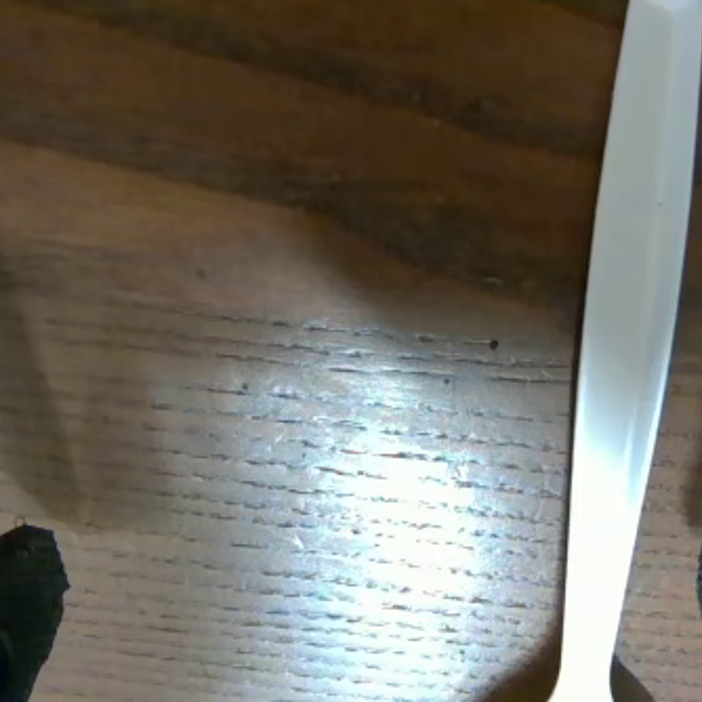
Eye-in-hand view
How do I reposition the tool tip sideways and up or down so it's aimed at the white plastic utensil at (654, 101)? right 33mm and up 61mm
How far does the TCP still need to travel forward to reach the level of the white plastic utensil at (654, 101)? 11mm
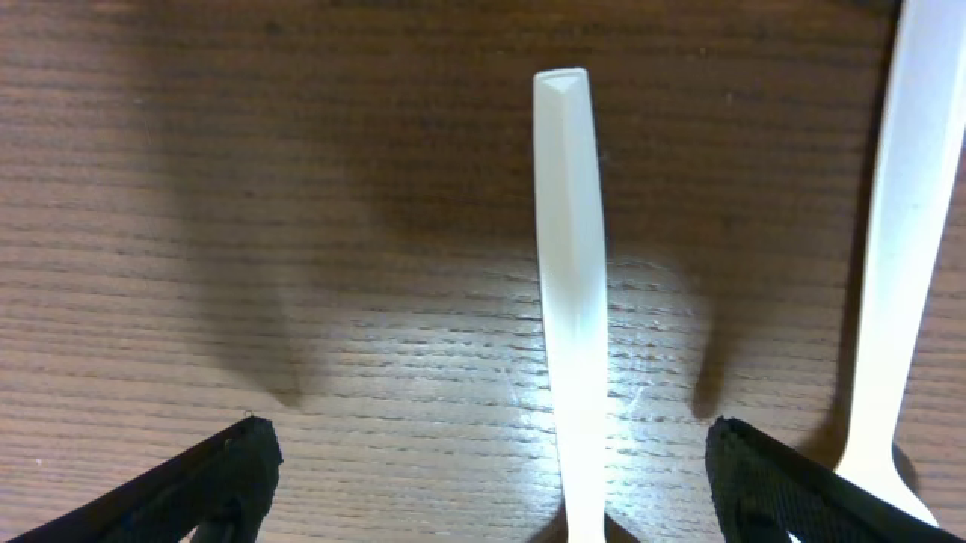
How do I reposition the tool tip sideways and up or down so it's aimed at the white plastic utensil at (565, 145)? right 14mm and up 56mm
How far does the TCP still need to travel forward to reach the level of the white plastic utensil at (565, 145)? 9mm
